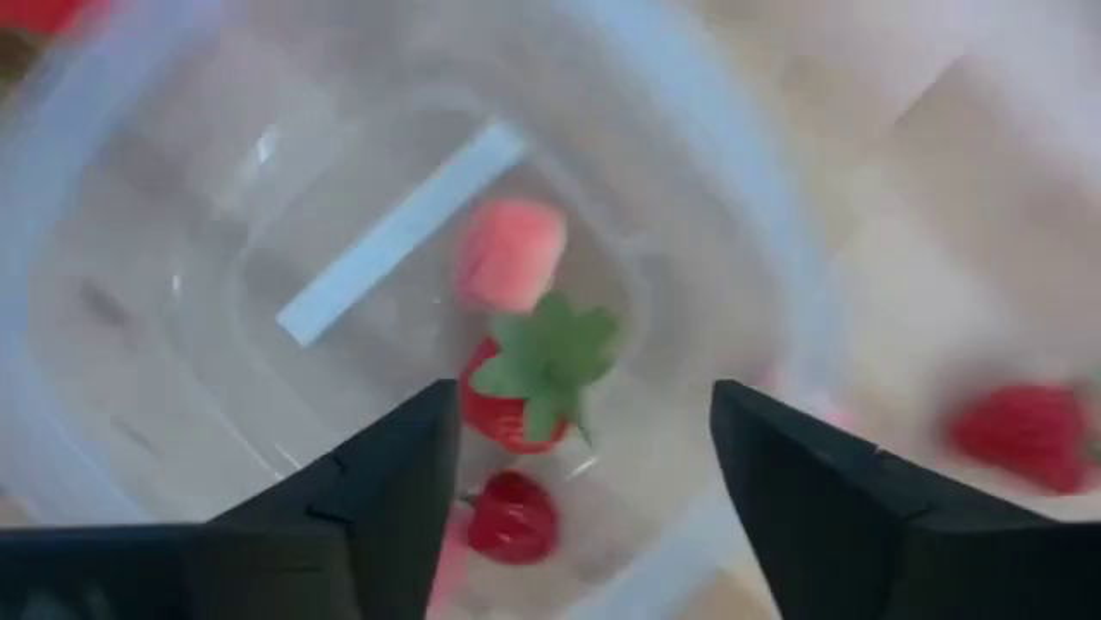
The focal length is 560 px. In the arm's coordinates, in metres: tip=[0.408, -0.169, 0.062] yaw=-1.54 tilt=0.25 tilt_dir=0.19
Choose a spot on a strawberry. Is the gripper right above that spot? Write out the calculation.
Strawberry: at (525, 395)
Going straight down, the gripper lands at: (593, 357)
Error right in the image: about -0.019 m
Error up in the image: about -0.008 m
Image right, in the arm's axes = (cos(yaw), sin(yaw)) = (cos(-1.54), sin(-1.54)) = (0.031, -1.000)
Image up, in the arm's axes = (-sin(yaw), cos(yaw)) = (1.000, 0.031)
Move = error right * image right + error up * image up = -0.019 * (0.031, -1.000) + (-0.008) * (1.000, 0.031) = (-0.009, 0.019) m
Goal = tip + move = (0.408, -0.169) + (-0.009, 0.019) = (0.399, -0.150) m
Length of the move = sqrt((-0.009)^2 + 0.019^2) = 0.021 m
Lined up (within 0.02 m)? 0.021 >= 0.02, so no
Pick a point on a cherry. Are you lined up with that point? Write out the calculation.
Cherry: at (511, 515)
Going straight down, the gripper lands at: (593, 357)
Error right in the image: about -0.023 m
Error up in the image: about -0.045 m
Image right, in the arm's axes = (cos(yaw), sin(yaw)) = (cos(-1.54), sin(-1.54)) = (0.031, -1.000)
Image up, in the arm's axes = (-sin(yaw), cos(yaw)) = (1.000, 0.031)
Move = error right * image right + error up * image up = -0.023 * (0.031, -1.000) + (-0.045) * (1.000, 0.031) = (-0.046, 0.022) m
Goal = tip + move = (0.408, -0.169) + (-0.046, 0.022) = (0.362, -0.147) m
Length of the move = sqrt((-0.046)^2 + 0.022^2) = 0.051 m
Lined up (within 0.02 m)? 0.051 >= 0.02, so no
